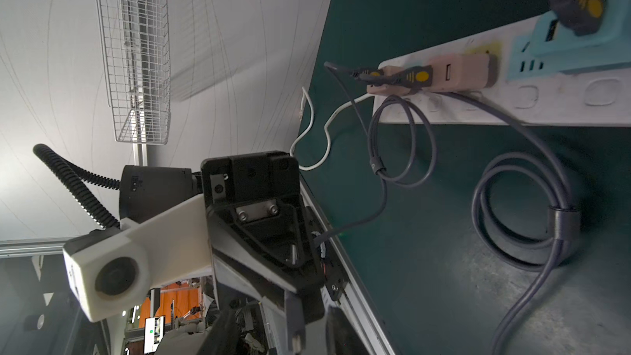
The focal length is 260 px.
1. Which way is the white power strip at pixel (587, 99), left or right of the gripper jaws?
right
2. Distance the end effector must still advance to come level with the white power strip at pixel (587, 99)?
around 12.2 cm
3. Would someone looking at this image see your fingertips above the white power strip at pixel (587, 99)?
no
